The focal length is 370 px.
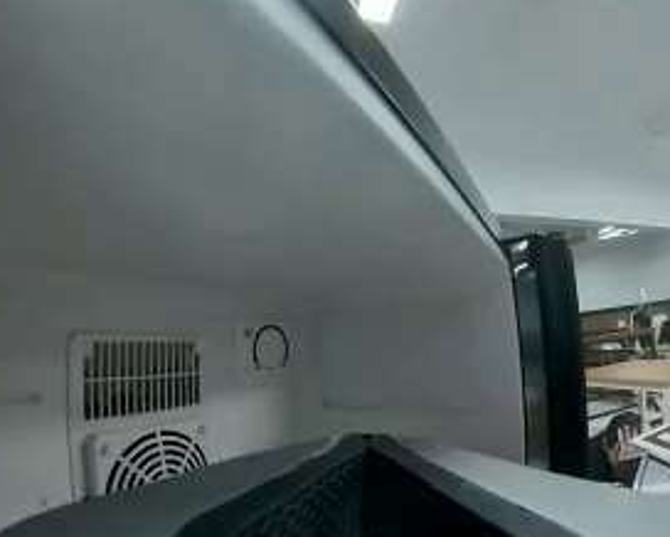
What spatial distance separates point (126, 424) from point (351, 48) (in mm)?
248

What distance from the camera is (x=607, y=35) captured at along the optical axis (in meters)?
2.289

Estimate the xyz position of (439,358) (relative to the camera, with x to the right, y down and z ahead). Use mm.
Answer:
(89, 78, 309)

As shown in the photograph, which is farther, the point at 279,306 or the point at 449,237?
the point at 279,306

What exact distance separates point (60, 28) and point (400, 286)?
0.847 ft

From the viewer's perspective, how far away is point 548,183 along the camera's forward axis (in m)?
2.995

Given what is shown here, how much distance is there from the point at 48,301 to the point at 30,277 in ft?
0.058

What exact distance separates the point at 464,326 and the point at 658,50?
3.899 metres

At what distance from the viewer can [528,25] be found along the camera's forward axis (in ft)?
7.664

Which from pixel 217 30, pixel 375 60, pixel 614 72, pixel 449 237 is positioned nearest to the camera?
pixel 217 30

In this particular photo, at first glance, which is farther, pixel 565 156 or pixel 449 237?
pixel 565 156

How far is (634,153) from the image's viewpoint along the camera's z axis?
10.270 ft

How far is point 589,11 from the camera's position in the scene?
6.955 ft

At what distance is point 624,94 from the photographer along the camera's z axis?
282.4 cm

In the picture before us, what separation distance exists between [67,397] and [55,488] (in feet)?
0.176

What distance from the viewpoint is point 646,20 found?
6.821ft

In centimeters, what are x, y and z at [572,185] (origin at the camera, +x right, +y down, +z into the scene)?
(219.5, -76.2, 302.1)

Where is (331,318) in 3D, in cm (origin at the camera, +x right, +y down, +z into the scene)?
(-0.4, 5.0, 36.6)

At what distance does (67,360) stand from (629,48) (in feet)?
12.941

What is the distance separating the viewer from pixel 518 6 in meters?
2.192

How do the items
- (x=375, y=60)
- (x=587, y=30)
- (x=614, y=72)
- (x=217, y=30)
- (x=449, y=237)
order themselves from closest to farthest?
(x=217, y=30) → (x=375, y=60) → (x=449, y=237) → (x=587, y=30) → (x=614, y=72)

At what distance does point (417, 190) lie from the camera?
0.122 m

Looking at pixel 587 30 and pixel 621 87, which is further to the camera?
pixel 621 87
